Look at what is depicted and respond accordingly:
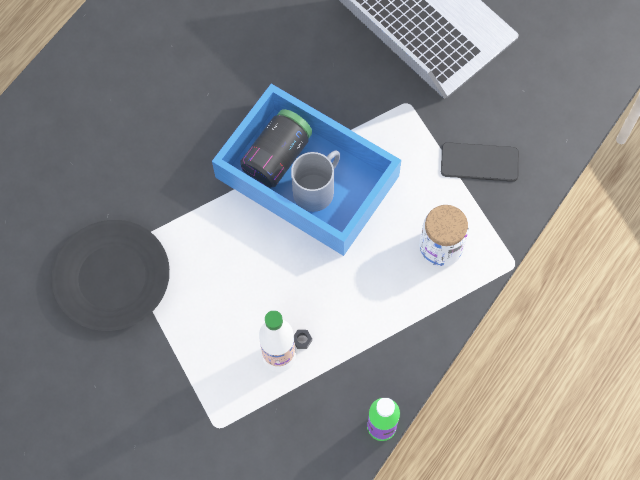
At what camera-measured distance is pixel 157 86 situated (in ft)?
7.70

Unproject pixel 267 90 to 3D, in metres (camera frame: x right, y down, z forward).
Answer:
(-0.102, -0.291, 2.255)

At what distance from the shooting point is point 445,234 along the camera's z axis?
209.5cm

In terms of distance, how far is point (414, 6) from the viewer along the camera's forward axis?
7.854 feet

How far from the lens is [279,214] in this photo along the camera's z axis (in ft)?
7.31

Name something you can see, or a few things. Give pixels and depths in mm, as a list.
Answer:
- bottle [383, 419]: 1960 mm
- laptop [437, 36]: 2367 mm

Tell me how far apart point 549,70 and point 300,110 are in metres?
0.52

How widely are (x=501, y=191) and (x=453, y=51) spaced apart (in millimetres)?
317

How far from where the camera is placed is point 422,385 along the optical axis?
6.940 feet

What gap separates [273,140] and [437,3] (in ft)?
1.60

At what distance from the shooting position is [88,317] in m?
2.15

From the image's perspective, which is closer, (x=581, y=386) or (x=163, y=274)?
(x=163, y=274)

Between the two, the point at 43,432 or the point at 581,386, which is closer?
the point at 43,432

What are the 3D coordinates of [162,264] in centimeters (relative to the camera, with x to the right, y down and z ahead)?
(-29.8, 4.6, 218.8)

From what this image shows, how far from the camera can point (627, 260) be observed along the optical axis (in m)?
3.11

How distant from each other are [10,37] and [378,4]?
1426mm

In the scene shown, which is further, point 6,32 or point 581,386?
point 6,32

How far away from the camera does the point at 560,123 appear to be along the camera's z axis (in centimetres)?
230.7
